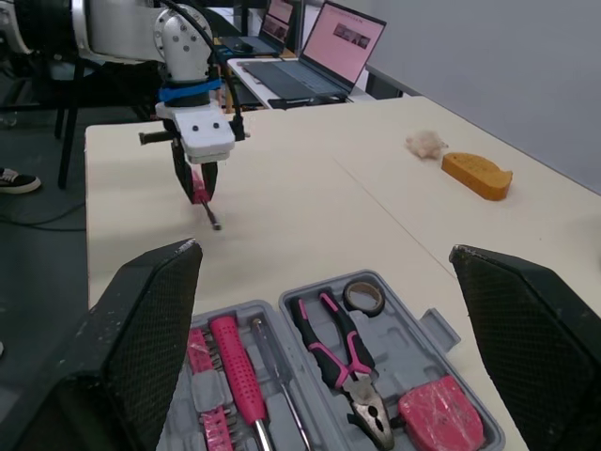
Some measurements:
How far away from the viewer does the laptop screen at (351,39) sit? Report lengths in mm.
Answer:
1224 millimeters
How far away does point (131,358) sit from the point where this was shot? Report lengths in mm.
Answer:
60 millimeters
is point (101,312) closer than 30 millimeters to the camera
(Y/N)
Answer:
N
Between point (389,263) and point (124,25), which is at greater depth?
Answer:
Point (389,263)
